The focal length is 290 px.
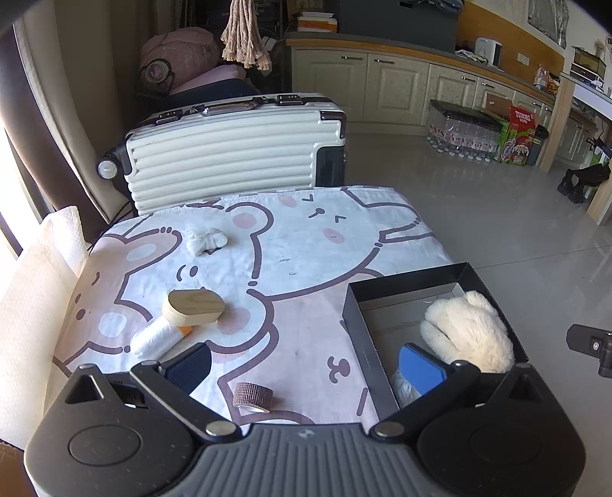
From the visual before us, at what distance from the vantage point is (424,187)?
3.269ft

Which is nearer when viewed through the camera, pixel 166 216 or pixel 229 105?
pixel 229 105

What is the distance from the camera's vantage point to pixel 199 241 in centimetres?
46.4

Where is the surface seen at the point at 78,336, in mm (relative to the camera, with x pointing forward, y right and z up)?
(367, -388, -97)

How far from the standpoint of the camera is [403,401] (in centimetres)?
26.3

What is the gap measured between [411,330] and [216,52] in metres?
0.974

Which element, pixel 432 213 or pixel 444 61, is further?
pixel 444 61

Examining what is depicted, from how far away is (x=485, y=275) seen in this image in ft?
2.269

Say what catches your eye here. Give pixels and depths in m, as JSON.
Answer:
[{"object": "white ribbed suitcase", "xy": [237, 149], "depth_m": 0.519}, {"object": "fluffy cream mitten", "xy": [465, 331], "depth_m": 0.309}, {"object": "brown tape roll", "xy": [253, 396], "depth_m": 0.281}, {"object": "wooden oval case", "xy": [193, 306], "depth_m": 0.345}, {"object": "black open box", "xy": [356, 306], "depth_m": 0.328}, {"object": "white roll", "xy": [155, 338], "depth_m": 0.333}]

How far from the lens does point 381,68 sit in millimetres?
1076

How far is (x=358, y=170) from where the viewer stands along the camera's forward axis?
1.060 metres

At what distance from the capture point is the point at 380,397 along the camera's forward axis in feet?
0.937

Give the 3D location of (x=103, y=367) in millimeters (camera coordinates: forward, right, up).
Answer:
(333, -301, -131)

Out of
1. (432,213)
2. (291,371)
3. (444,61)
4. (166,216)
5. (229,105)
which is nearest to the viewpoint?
(291,371)

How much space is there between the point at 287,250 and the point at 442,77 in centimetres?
142.9

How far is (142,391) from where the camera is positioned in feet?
0.251

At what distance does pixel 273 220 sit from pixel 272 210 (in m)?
0.032

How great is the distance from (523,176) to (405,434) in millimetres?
1779
